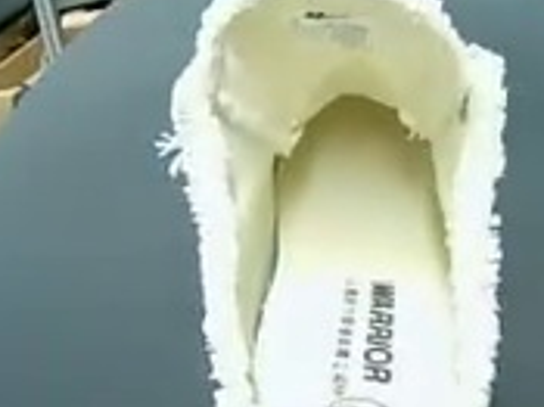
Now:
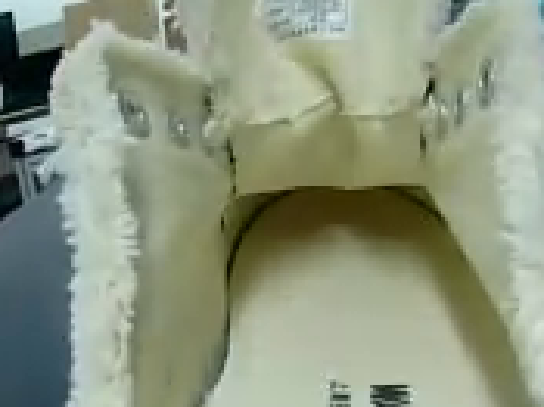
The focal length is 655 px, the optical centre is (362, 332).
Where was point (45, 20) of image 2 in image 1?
out of view
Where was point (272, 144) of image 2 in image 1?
[310, 93]
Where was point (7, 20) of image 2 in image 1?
out of view
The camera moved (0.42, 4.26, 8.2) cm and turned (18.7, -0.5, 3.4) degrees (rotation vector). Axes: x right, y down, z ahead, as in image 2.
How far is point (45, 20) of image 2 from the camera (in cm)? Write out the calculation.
In image 1: out of view, so can't triangulate
Estimated depth ≈ 266.4 cm
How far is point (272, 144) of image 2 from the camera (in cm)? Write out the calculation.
In image 1: (310, 93)
Lens distortion: too large to triangulate
Estimated depth ≈ 17.3 cm
